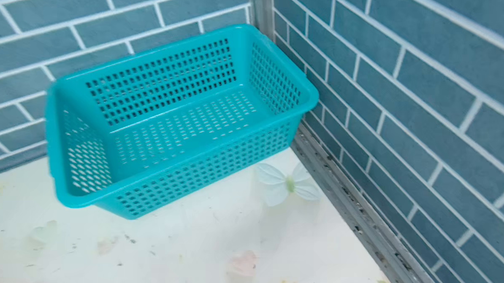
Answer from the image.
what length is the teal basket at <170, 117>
~0.358 m

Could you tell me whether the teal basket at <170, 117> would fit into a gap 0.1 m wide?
no

